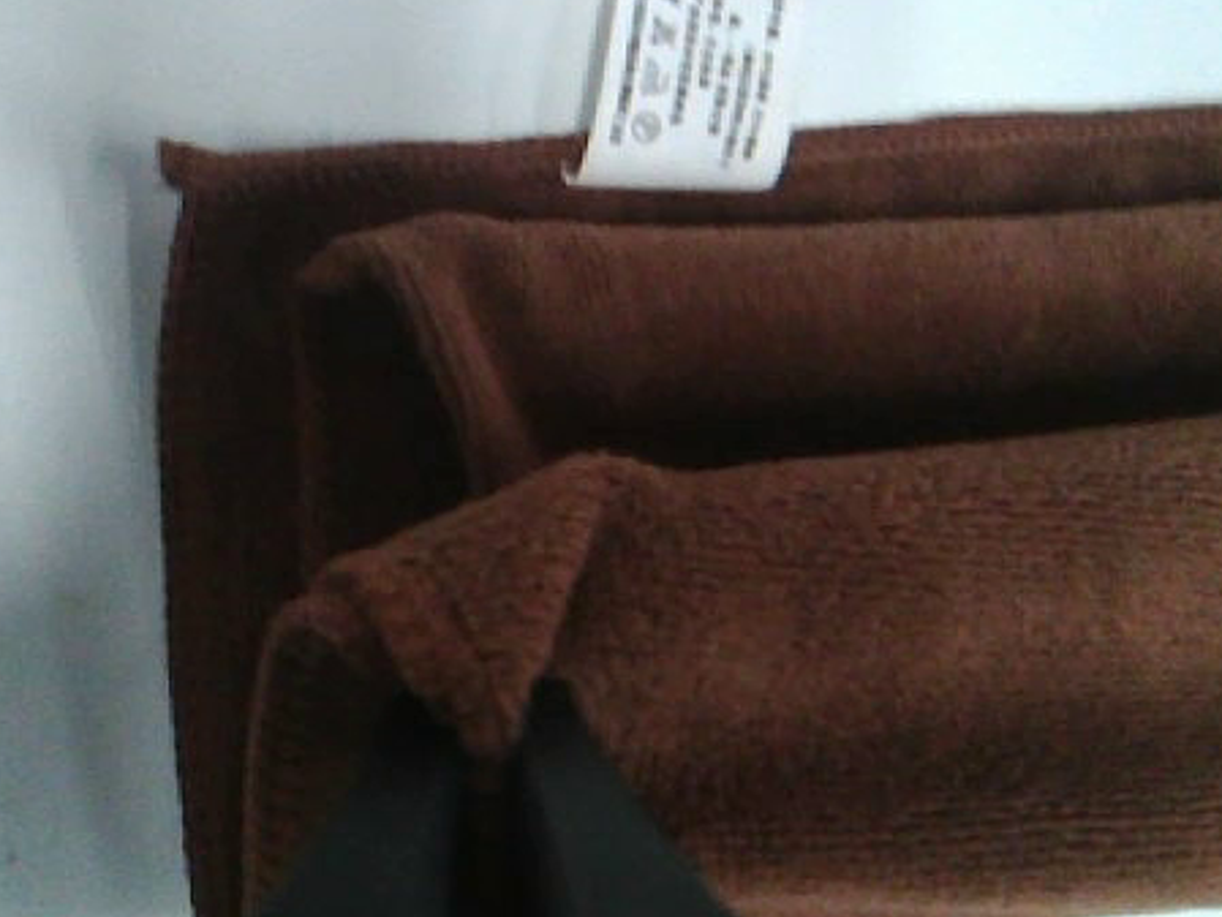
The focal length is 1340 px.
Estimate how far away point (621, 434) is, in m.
0.17
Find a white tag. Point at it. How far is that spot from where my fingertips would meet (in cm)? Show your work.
Where the fingertips would meet: at (473, 778), depth ≈ 12.1 cm
White tag: at (684, 66), depth ≈ 18.6 cm
Forward = object depth - fingertip depth = 18.6 - 12.1 = 6.5 cm
Right of the fingertips ≈ 2.9 cm
Down from the fingertips ≈ -8.1 cm
Straight-line distance = √(forward² + right² + down²) = √(6.5² + 2.9² + (-8.1)²) = 10.8 cm
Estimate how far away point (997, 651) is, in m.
0.15
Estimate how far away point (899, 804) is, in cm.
14.6
